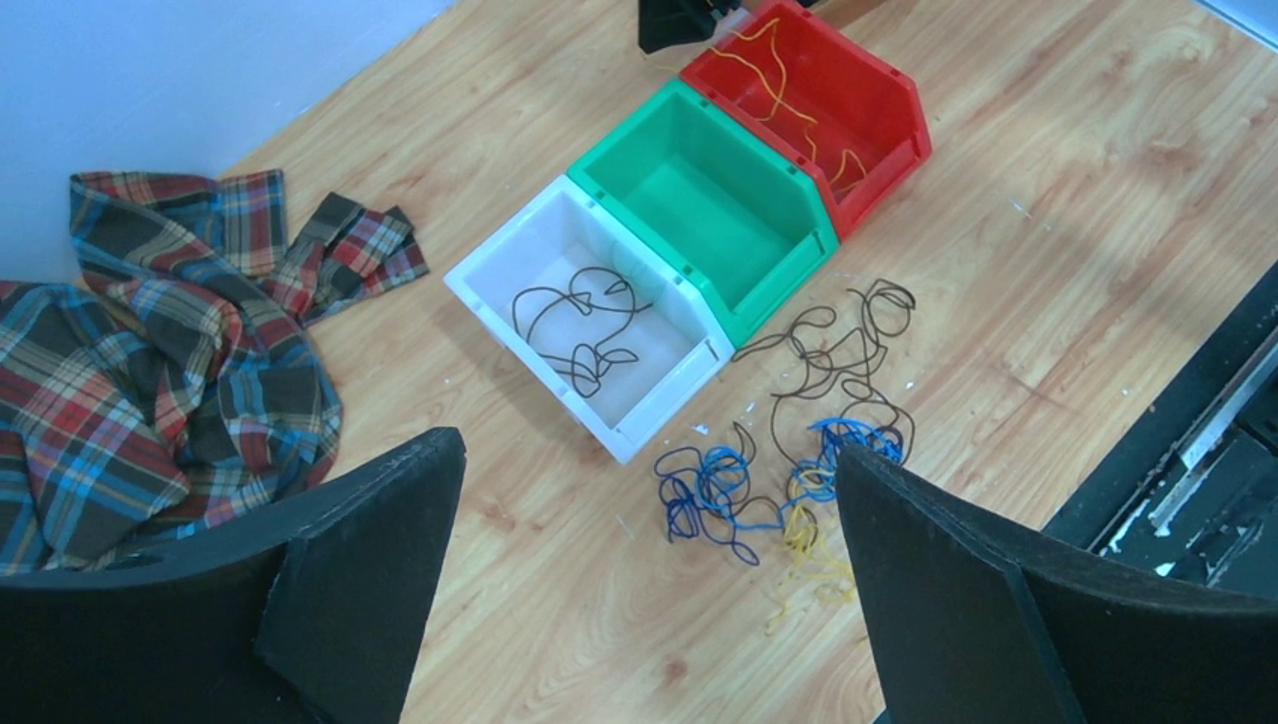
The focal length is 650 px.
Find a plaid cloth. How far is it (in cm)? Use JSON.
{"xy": [171, 406], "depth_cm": 48.7}
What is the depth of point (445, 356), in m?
0.532
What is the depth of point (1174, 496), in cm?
47.3
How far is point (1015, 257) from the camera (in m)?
0.535
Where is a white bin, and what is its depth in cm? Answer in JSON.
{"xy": [561, 237], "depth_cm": 52.9}
